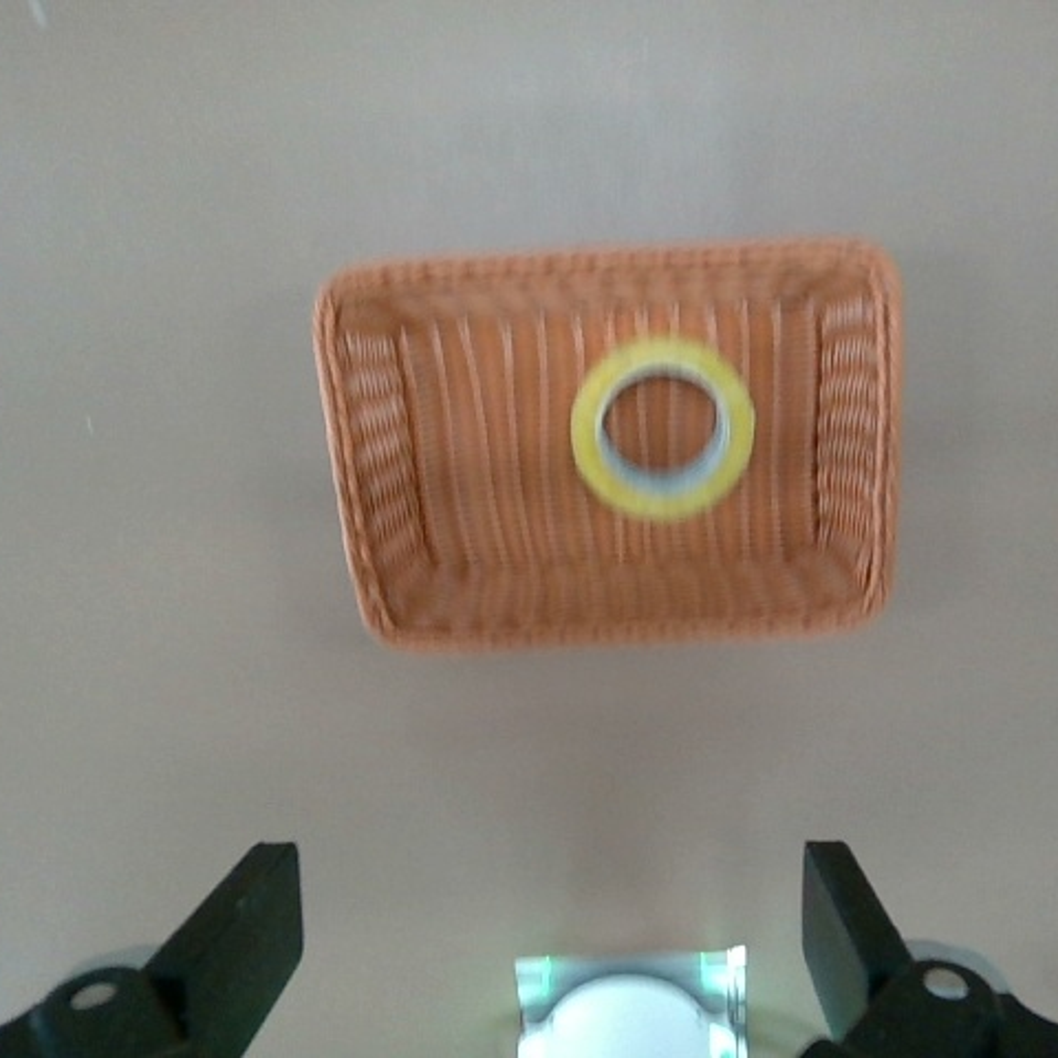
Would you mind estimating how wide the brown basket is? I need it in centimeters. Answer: 23.8
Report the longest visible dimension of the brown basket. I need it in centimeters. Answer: 33.6
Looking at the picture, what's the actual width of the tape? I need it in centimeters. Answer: 11.6
